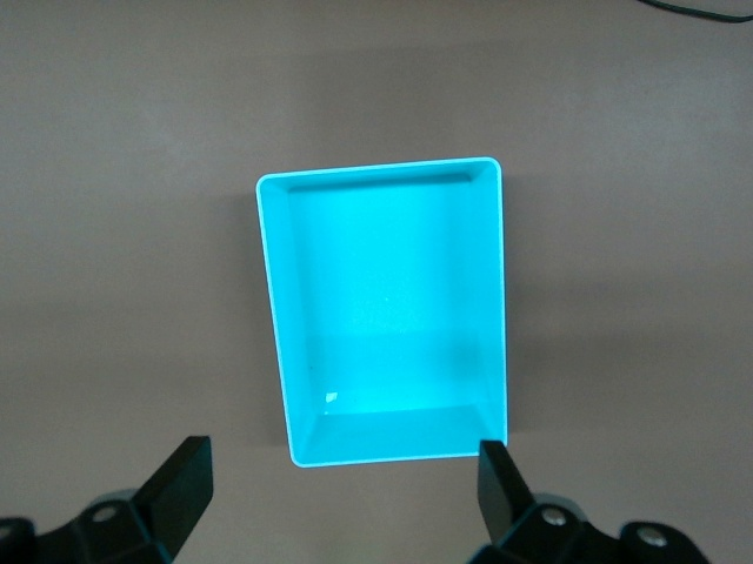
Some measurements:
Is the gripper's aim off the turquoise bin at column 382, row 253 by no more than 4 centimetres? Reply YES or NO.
NO

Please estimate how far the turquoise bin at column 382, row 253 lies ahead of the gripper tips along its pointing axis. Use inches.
15.5 inches

